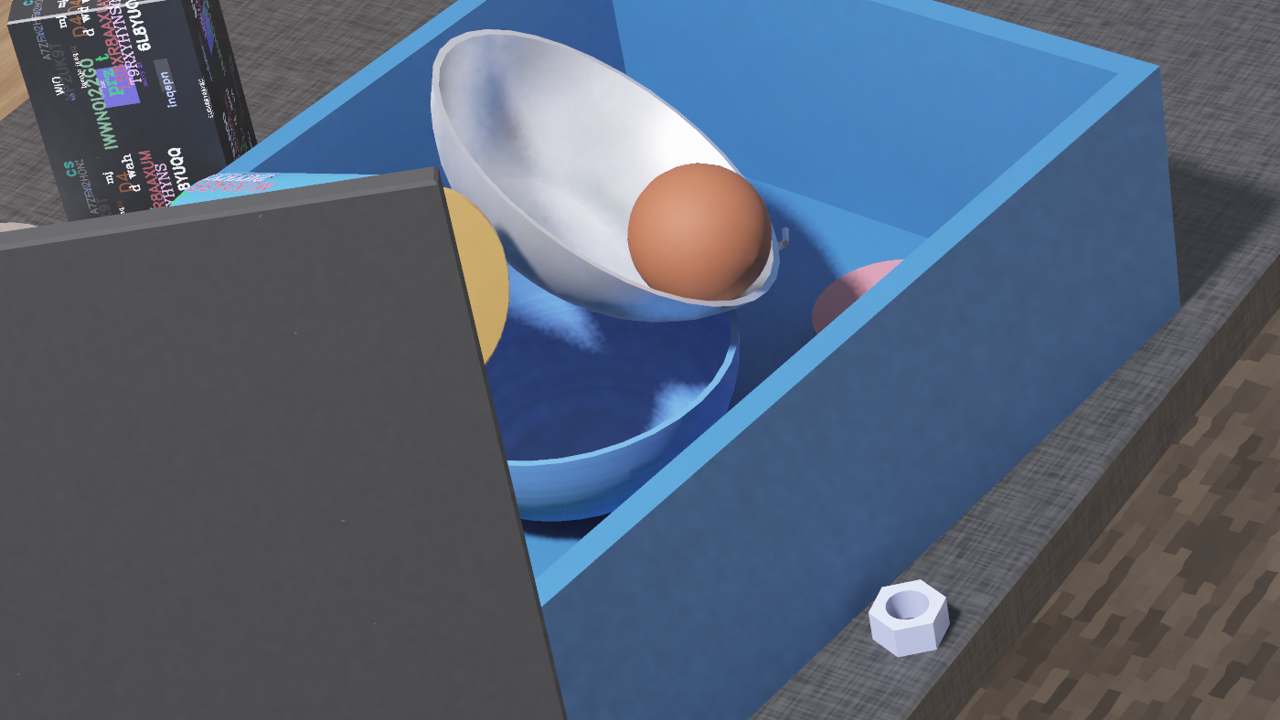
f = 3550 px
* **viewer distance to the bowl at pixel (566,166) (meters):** 1.46
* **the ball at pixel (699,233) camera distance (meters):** 1.37
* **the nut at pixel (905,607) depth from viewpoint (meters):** 1.34
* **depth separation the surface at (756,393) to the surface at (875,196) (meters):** 0.27
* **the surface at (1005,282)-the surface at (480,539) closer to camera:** surface at (480,539)
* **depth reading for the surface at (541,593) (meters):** 1.20
